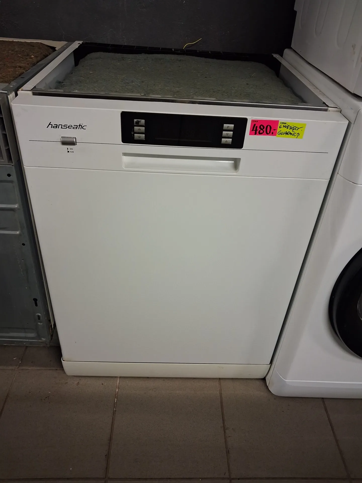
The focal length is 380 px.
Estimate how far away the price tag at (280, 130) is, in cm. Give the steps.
Opposite edges: (250, 126), (304, 130)
True size ≈ 10.0 cm
Size in pixels = √((304 − 250)² + (130 − 126)²) = 54 px
Distance from the camera = focal length × true size ÷ size in pixels = 380 × 10.0 ÷ 54 = 70.4 cm
